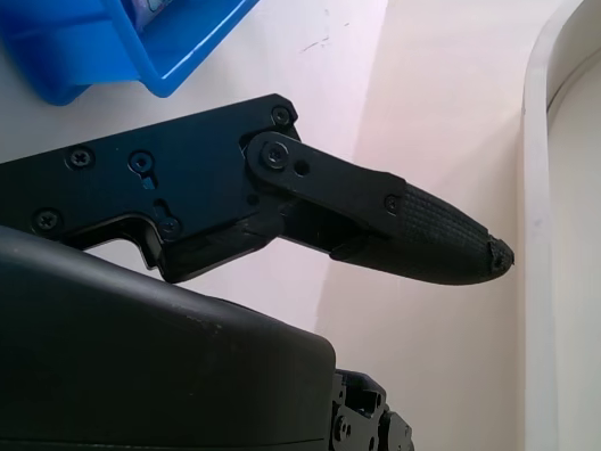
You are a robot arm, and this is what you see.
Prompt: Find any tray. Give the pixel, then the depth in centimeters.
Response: (x=62, y=48), 20 cm

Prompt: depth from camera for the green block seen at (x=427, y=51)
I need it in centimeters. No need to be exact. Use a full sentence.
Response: This photo doesn't show any green block.

